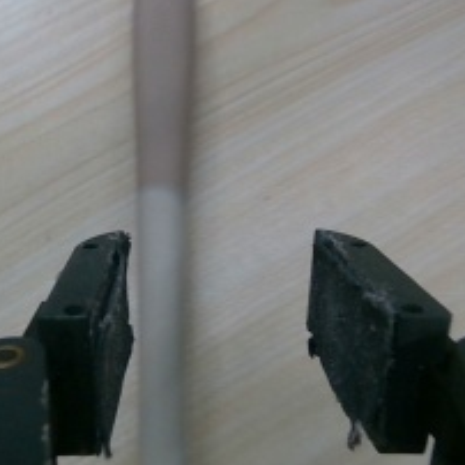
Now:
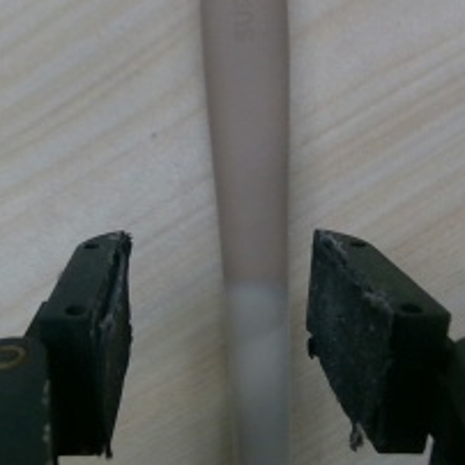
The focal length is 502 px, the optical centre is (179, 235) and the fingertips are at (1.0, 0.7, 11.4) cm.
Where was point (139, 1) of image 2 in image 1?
[92, 23]
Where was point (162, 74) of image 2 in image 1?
[103, 69]
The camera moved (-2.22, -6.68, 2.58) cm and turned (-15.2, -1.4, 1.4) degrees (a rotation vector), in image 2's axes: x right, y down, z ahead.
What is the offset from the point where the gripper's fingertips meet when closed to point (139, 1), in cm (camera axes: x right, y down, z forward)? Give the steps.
Same point in image 1: (92, 23)
Lens distortion: small
With the camera's turn undone = (92, 23) rotated by (15.2, 1.4, -1.4) degrees = (83, -154)
Parallax in y = -154 - 1 = -155 px
Pixels from centre = -154 - 235 = -389 px
Depth = (focal length * move down - pixels from centre * move ahead) / parallax = (502 * (-6.68) - (-389) * 2.58) / (-155) = (-3353.36 - (-1003.62)) / (-155) = -2349.74 / (-155) = 15.2 cm
Right of the camera = (x - centre x) * depth / focal length = (139 - 179) * 15.2 / 502 = -1.2 cm
Down from the camera = (y - centre y) * depth / focal length = (1 - 235) * 15.2 / 502 = -7.1 cm
Offset = (right, down, depth) - fingertips = (-1.2, -7.1, 15.2) - (1.0, 0.7, 11.4) = (-2.2, -7.8, 3.8) cm
Is that point where the fingertips would close? no
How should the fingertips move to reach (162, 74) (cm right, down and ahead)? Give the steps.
Same point in image 1: (103, 69)
Lens distortion: small
With the camera's turn undone = (103, 69) rotated by (15.2, 1.4, -1.4) degrees = (100, -94)
Parallax in y = -94 - 74 = -168 px
Pixels from centre = -94 - 235 = -329 px
Depth = (focal length * move down - pixels from centre * move ahead) / parallax = (502 * (-6.68) - (-329) * 2.58) / (-168) = (-3353.36 - (-848.82)) / (-168) = -2504.54 / (-168) = 14.9 cm
Right of the camera = (x - centre x) * depth / focal length = (162 - 179) * 14.9 / 502 = -0.5 cm
Down from the camera = (y - centre y) * depth / focal length = (74 - 235) * 14.9 / 502 = -4.8 cm
Offset = (right, down, depth) - fingertips = (-0.5, -4.8, 14.9) - (1.0, 0.7, 11.4) = (-1.5, -5.5, 3.5) cm
Is that point where the fingertips would close? no
